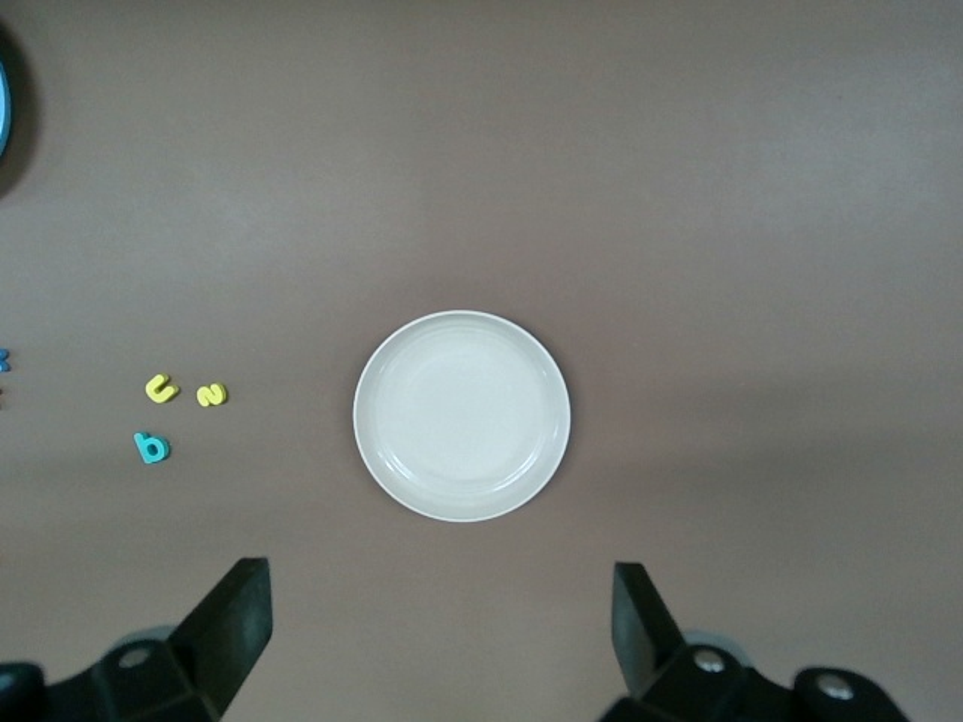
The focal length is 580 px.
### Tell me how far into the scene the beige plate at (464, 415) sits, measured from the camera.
Roughly 0.551 m.

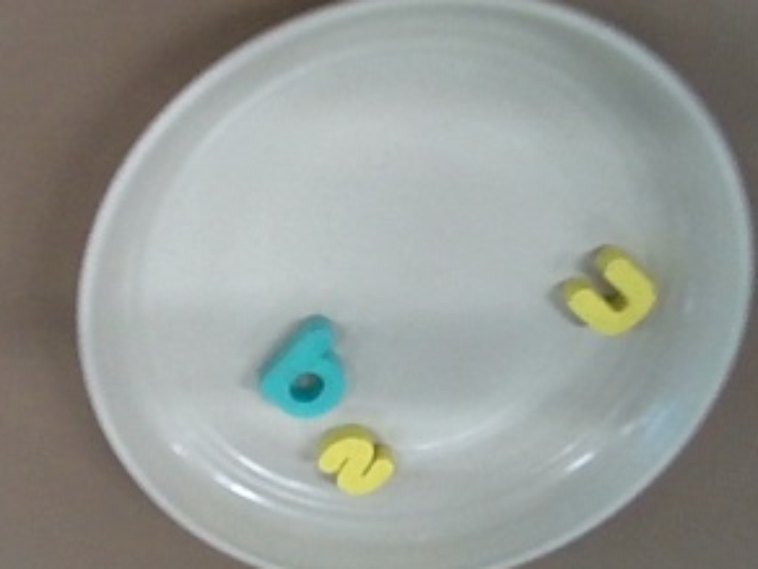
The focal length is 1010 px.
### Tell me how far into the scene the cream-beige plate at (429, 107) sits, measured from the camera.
Roughly 0.287 m.

